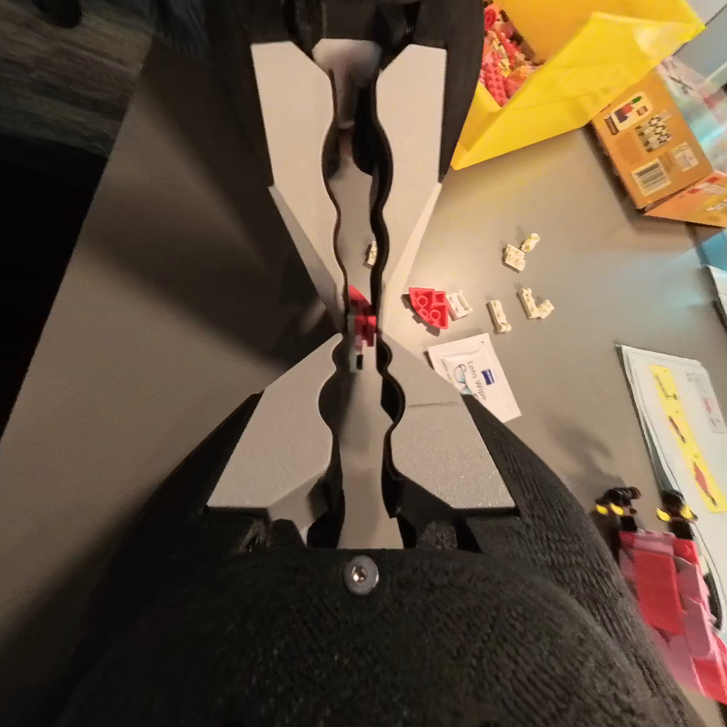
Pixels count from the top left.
> how far away is the grey table at (589, 275) from the camera in this shot
I need it in cm.
Depth: 27.2 centimetres.
> Roughly how far is the grey table at (589, 275) from the white packet at (474, 378) in the actual scene? I need it in cm.
Close to 18.4 centimetres.
> How far into the scene is the white packet at (474, 378), counting from the camera? I need it in cm.
The white packet at (474, 378) sits about 18.3 centimetres away.
> What's farther from the viewpoint: the spot at (156, 139) or the spot at (334, 99)?
the spot at (156, 139)
> Which one is deeper in the image, the spot at (176, 501) or the spot at (403, 21)?
I'd go with the spot at (403, 21).
> depth of the spot at (694, 52)
I need it in cm.
Roughly 218.9 centimetres.
> The spot at (567, 175) or the spot at (83, 397), farther from camera?
That would be the spot at (567, 175).
